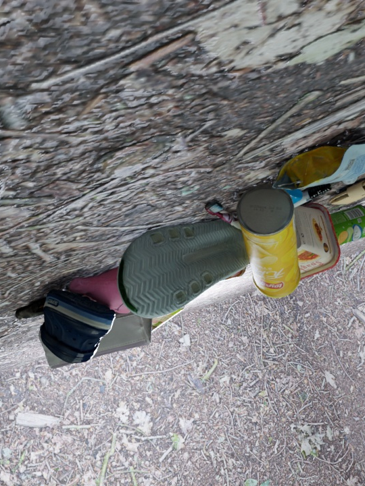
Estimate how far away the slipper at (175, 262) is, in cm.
82.9
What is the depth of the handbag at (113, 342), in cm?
121.5
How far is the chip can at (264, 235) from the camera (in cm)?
82.2
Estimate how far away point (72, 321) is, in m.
0.93
